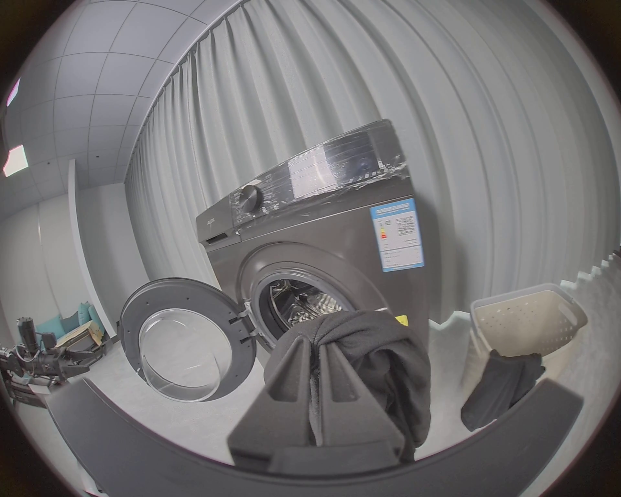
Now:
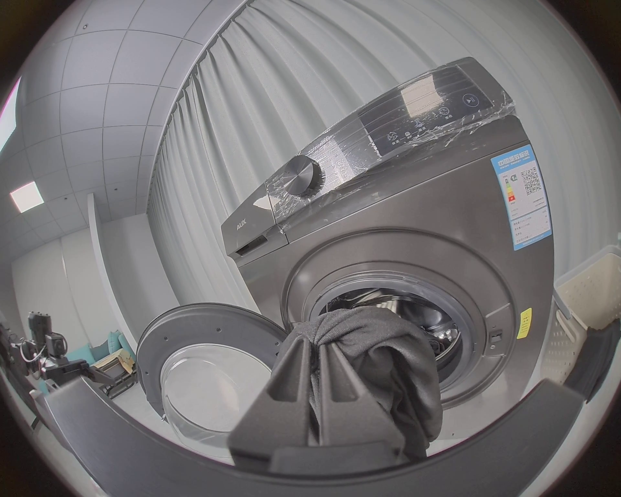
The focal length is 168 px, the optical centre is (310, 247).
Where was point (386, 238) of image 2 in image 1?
[299, 249]
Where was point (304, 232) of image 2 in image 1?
[251, 235]
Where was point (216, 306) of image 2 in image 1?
[187, 281]
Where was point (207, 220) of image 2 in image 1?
[184, 200]
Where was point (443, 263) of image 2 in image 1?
[334, 271]
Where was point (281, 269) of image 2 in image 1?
[236, 258]
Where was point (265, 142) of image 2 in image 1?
[246, 136]
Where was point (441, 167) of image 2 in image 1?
[334, 209]
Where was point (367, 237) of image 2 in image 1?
[288, 246]
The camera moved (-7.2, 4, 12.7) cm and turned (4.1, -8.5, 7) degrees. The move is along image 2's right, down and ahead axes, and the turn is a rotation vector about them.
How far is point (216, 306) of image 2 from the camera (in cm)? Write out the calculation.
Match in image 1: (187, 281)
Lens distortion: too large to triangulate
Depth ≈ 32.6 cm
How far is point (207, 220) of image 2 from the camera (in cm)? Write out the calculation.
Match in image 1: (184, 200)
Lens distortion: too large to triangulate
Depth ≈ 137.1 cm
